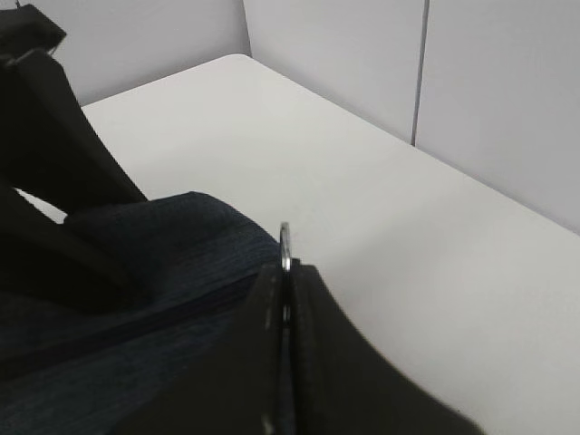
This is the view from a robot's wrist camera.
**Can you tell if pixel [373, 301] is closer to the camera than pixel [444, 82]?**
yep

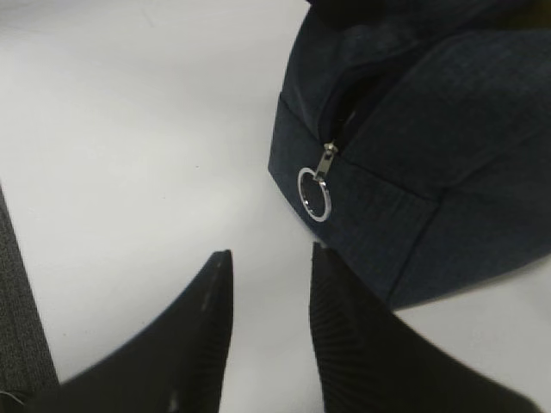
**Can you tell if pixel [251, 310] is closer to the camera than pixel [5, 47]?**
yep

